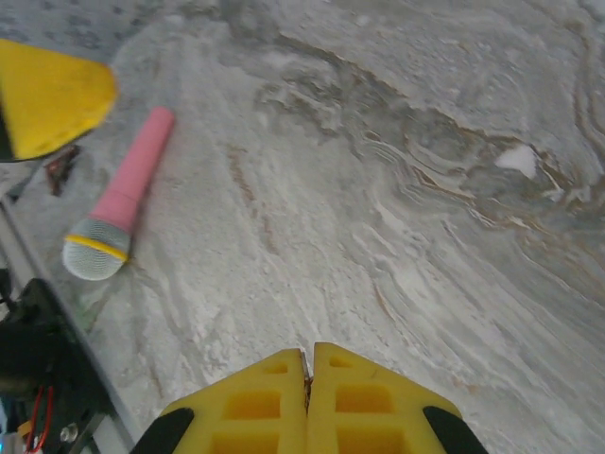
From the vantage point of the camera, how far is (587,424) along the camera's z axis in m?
0.159

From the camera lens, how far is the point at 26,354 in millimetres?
309

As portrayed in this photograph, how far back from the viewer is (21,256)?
1.462 ft

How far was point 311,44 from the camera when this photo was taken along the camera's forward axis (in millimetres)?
323

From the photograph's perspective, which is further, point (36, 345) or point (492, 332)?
point (36, 345)

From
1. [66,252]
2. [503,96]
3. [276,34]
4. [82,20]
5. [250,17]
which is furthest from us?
[82,20]

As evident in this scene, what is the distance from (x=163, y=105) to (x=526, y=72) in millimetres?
346

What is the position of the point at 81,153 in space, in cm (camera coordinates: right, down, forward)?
(-27.8, -9.2, 45.8)

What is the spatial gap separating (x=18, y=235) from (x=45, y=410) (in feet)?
0.837

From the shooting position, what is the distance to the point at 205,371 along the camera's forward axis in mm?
263

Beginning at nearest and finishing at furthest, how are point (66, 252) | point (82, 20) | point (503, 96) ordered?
1. point (503, 96)
2. point (66, 252)
3. point (82, 20)

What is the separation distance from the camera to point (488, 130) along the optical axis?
22.3 centimetres

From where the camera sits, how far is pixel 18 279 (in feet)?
1.418

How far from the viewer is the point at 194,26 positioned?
43.0 centimetres

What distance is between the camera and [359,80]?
0.284m

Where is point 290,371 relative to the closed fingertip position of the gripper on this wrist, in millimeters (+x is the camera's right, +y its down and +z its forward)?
(-4, -5, -15)

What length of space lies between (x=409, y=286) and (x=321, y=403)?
16.1cm

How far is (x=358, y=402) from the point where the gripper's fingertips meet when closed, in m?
0.023

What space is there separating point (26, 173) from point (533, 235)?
2.041ft

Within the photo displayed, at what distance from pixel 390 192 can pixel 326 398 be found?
189 mm

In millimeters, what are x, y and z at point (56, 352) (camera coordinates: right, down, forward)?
(-222, 112, 328)

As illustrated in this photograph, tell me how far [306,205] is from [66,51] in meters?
0.469

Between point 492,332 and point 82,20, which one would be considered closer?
point 492,332

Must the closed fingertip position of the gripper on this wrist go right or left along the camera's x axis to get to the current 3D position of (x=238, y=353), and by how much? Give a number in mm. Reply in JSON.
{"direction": "left", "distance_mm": 46}

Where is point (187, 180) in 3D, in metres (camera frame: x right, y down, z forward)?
(-0.108, -0.044, 0.343)

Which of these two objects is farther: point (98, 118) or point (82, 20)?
point (82, 20)

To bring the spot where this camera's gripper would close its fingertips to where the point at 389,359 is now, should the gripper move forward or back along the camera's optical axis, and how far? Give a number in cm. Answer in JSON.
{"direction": "forward", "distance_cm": 11.3}
